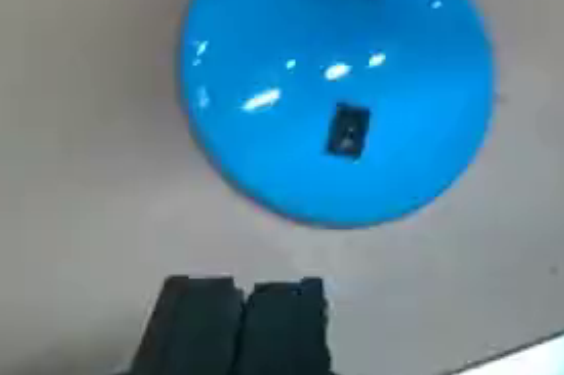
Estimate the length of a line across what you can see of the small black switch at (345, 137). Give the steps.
True span ≈ 2.0 cm
Endpoints: (341, 155), (354, 106)
Span in the image = √((354 - 341)² + (155 - 106)²) = 51 px
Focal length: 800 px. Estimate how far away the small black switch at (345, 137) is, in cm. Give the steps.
Distance from the camera = focal length × true span / span in the image = 800 × 2.0 / 51 = 31.4 cm
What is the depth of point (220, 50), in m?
0.334
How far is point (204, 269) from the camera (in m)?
0.315
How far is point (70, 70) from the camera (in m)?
0.328
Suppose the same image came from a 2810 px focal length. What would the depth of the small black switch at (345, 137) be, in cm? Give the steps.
Distance from the camera = focal length × true span / span in the image = 2810 × 2.0 / 51 = 110.2 cm
